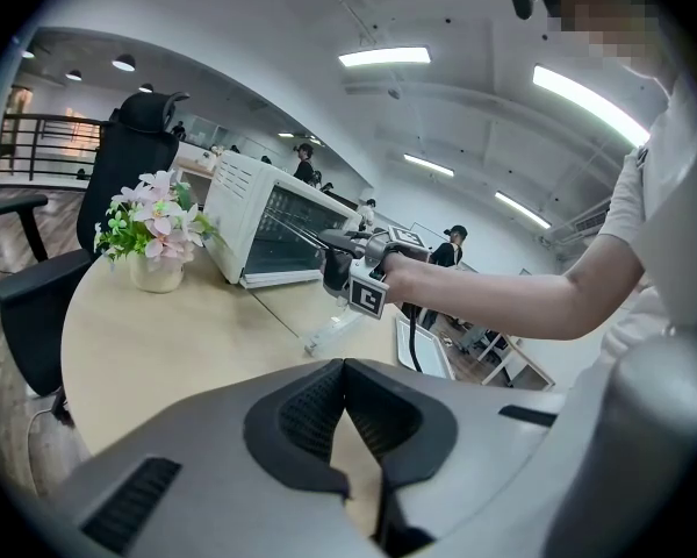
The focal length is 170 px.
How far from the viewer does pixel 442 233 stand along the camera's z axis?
4325 mm

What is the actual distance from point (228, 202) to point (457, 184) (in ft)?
17.552

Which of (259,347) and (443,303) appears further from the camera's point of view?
(259,347)

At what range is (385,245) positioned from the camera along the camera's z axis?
0.807 ft

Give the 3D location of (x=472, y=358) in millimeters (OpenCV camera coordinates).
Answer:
(2349, 1511, 2797)

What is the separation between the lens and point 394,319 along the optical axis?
663mm

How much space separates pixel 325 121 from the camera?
2.902m

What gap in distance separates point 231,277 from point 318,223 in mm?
380

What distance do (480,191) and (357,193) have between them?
11.450 ft

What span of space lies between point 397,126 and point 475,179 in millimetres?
2178

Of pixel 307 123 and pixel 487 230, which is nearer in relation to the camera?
pixel 307 123

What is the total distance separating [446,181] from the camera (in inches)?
161.56

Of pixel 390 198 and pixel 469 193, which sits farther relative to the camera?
pixel 390 198

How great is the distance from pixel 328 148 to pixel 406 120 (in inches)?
71.06

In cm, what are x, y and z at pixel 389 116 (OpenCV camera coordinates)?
(92.2, -349.3, 292.8)

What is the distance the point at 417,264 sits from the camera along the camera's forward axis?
0.772 feet

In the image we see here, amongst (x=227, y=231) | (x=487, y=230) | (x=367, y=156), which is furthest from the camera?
(x=367, y=156)

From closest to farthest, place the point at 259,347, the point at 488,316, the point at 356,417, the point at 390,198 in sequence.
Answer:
1. the point at 356,417
2. the point at 488,316
3. the point at 259,347
4. the point at 390,198

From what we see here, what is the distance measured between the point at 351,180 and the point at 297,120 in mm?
2660

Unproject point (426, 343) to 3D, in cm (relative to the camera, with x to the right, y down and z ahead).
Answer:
(29.6, 24.3, 61.3)

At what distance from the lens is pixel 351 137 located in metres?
3.563

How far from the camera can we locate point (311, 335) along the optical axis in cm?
29.9

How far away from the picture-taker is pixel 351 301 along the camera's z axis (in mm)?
256
